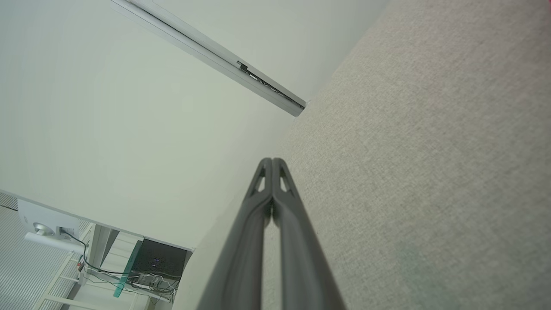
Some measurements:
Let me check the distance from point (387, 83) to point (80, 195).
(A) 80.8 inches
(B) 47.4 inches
(B) 47.4 inches
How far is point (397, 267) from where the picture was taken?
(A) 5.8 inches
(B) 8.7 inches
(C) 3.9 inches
(A) 5.8 inches
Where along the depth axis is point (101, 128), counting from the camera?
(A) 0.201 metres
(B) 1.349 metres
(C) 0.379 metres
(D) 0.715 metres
(D) 0.715 metres
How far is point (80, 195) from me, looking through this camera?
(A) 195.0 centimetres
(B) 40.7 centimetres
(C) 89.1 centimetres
(C) 89.1 centimetres
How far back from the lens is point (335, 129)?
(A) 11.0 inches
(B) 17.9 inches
(A) 11.0 inches
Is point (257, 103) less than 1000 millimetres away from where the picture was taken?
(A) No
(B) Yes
(B) Yes
